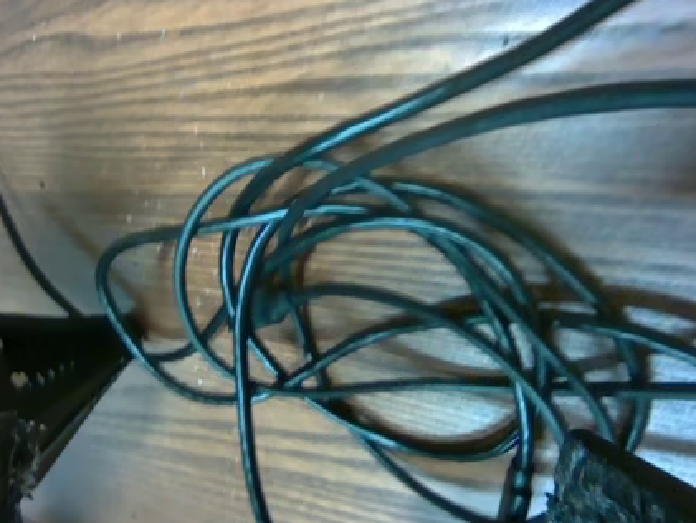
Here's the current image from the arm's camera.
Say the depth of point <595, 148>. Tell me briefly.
Roughly 13.4 cm.
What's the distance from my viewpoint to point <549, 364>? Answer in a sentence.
It's roughly 15.6 cm from the lens.
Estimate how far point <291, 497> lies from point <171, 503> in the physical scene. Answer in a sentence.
The distance is about 9.7 cm.
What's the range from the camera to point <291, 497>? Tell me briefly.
Maybe 23.7 cm.
